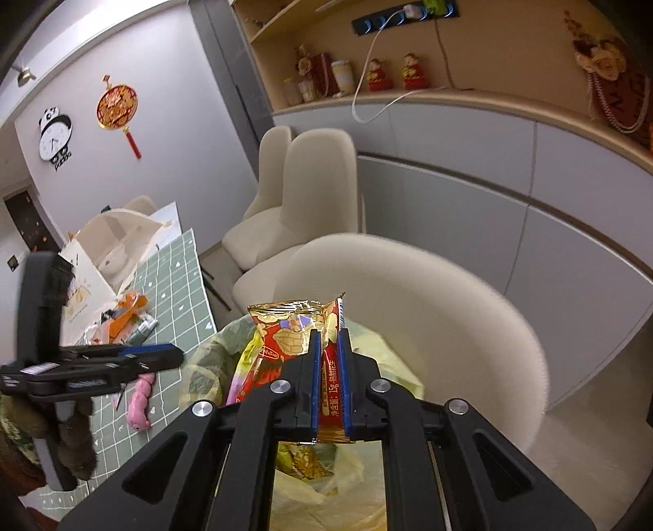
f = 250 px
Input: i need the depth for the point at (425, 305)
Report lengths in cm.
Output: 21.0 cm
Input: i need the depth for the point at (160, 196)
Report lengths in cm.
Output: 171.0 cm
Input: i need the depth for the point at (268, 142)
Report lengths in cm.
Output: 117.7 cm
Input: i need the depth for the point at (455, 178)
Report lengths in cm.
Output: 56.8 cm
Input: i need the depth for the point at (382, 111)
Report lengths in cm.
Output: 61.8 cm
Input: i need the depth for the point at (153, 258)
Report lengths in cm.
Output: 67.4 cm
